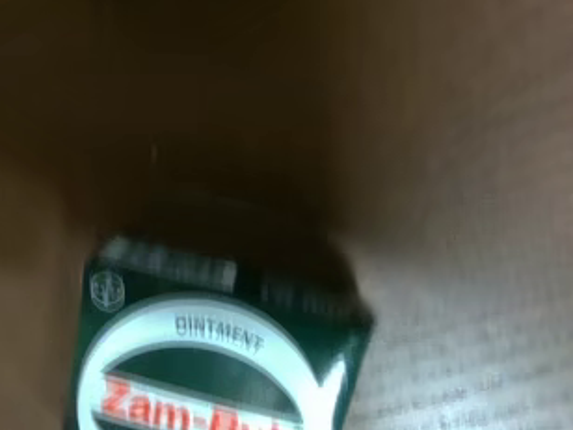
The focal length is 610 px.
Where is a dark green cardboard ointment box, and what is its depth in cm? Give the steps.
Pixel: (222, 347)
Edge pixels: (75, 362), (339, 428)
Apparent size = √((339 - 75)² + (428 - 362)²) = 272 px
Physical size ≈ 6.0 cm
Distance = focal length × physical size / apparent size = 610 × 6.0 / 272 = 13.5 cm
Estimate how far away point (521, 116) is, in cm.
13.4
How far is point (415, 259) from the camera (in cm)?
14.5
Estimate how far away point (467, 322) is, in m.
0.148
